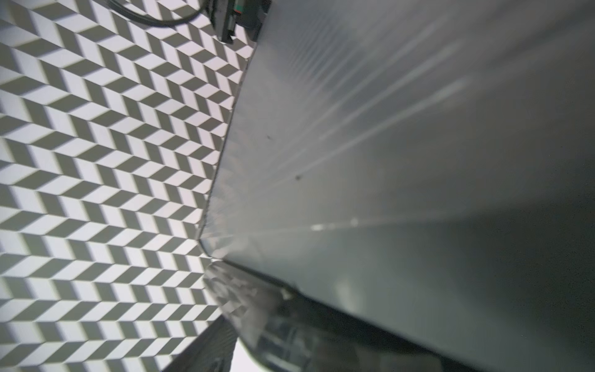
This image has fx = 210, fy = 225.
depth reading for pixel (69, 95) - 13.5 inches
distance camera to pixel (62, 18) - 13.3 inches
d(pixel (62, 18), pixel (99, 307)) - 17.9 inches
pixel (92, 97) depth (from camera) - 14.0 inches
3D dist pixel (69, 95) to pixel (92, 97) - 1.1 inches
